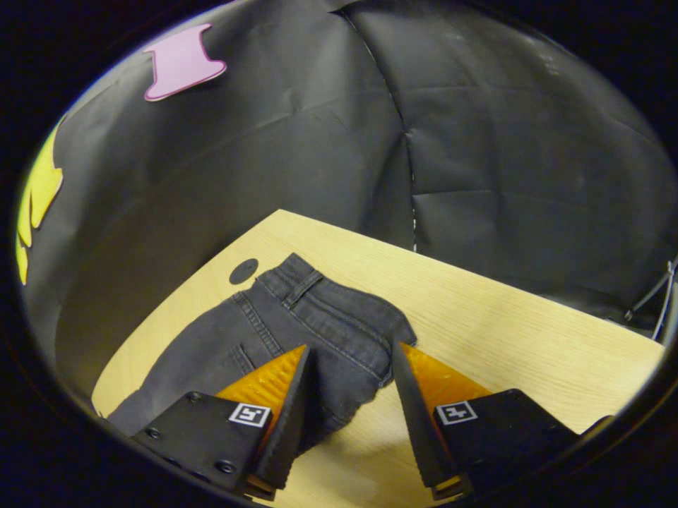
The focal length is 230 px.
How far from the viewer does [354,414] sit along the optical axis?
0.371ft

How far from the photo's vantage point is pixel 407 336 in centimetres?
14.6

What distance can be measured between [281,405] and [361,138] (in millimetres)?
577

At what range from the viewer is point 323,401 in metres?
0.119

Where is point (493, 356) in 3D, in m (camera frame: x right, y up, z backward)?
(0.104, -0.079, -0.115)

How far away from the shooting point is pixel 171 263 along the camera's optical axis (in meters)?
0.353

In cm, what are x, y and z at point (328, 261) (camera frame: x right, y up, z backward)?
(-1.2, -1.0, -26.3)

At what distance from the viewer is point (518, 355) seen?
0.346 feet

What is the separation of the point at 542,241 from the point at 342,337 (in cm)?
81.5

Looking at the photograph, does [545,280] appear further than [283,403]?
Yes

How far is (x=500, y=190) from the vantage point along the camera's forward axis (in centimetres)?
54.2

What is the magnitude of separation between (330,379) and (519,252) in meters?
0.833

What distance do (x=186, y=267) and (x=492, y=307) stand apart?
48.1 centimetres

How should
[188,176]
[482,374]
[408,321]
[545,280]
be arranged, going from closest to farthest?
[482,374] < [408,321] < [188,176] < [545,280]

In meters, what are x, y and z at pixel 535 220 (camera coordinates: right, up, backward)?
(0.633, 0.131, -0.531)

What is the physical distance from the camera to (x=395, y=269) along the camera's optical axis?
0.710 ft

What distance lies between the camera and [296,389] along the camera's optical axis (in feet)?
0.300

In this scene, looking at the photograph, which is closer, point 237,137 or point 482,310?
point 482,310

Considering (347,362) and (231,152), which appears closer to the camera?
(347,362)

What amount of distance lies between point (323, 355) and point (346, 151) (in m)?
0.492

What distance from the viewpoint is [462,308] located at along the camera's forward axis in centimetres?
15.6

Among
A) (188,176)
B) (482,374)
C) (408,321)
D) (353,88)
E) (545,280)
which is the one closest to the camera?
(482,374)

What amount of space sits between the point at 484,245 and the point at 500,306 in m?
0.684
